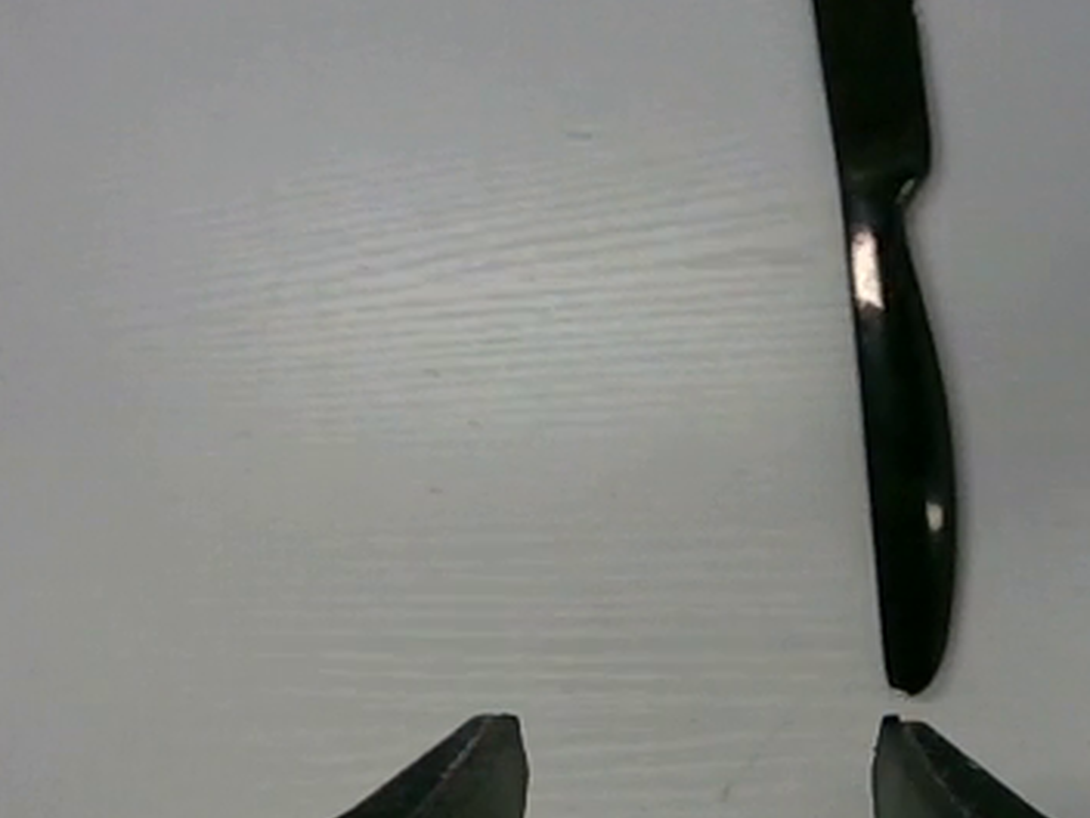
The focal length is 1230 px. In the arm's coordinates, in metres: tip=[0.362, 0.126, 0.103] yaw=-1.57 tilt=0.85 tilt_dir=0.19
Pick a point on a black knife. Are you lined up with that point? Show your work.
Black knife: at (865, 20)
Going straight down, the gripper lands at: (811, 662)
Offset right in the image ≈ 0.013 m
Offset up in the image ≈ 0.126 m
Image right, in the arm's axes = (cos(yaw), sin(yaw)) = (cos(-1.57), sin(-1.57)) = (0.001, -1.000)
Image up, in the arm's axes = (-sin(yaw), cos(yaw)) = (1.000, 0.001)
Move = offset right * image right + offset up * image up = 0.013 * (0.001, -1.000) + 0.126 * (1.000, 0.001) = (0.126, -0.013) m
Goal = tip + move = (0.362, 0.126) + (0.126, -0.013) = (0.488, 0.113) m
Distance to move = sqrt(0.126^2 + (-0.013)^2) = 0.127 m
Lined up (within 0.02 m)? 0.127 >= 0.02, so no
